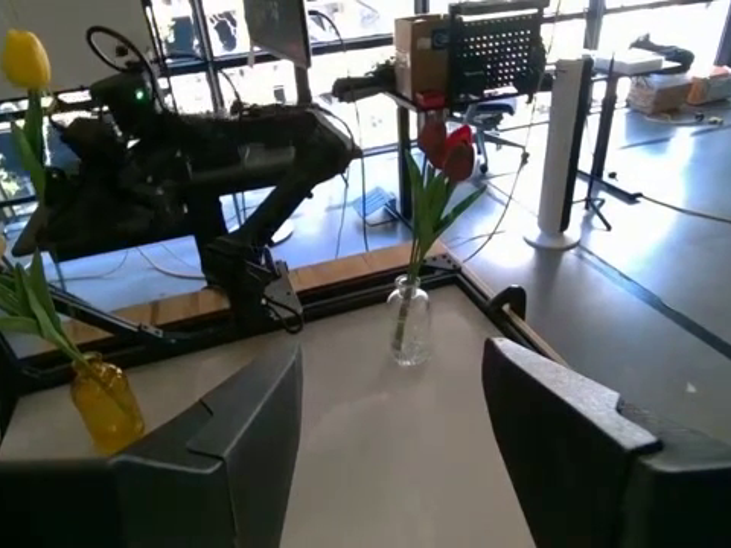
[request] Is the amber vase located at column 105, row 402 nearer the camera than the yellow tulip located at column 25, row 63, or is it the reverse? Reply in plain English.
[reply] The yellow tulip, by the look of it.
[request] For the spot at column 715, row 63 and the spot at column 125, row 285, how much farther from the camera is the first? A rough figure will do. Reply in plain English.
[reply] I'd say 2.0 m.
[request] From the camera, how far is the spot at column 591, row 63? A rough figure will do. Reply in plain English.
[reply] Roughly 2.3 m.
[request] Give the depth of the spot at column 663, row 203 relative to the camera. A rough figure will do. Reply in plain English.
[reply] Approximately 3.0 m.
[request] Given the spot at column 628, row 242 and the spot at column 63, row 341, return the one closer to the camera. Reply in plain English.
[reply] The spot at column 63, row 341 is closer to the camera.
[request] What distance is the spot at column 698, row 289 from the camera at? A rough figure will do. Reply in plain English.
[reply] Roughly 2.2 m from the viewpoint.
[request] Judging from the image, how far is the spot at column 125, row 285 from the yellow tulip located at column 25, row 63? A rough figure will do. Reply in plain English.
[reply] Roughly 2.4 m.
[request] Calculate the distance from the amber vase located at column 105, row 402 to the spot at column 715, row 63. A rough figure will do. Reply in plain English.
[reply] About 5.8 m, straight-line.
